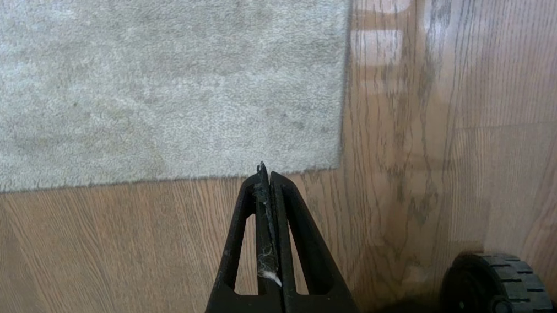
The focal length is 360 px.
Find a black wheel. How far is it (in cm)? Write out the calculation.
Location: (485, 276)
Endpoints: (441, 288), (544, 286)
Apparent size = √((544 - 441)² + (288 - 286)²) = 103 px
Actual size ≈ 13.5 cm
Depth = focal length · actual size / apparent size = 360 · 13.5 / 103 = 47.2 cm
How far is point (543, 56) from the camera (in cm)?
42.7
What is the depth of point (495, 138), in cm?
46.9
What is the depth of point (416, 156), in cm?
48.1
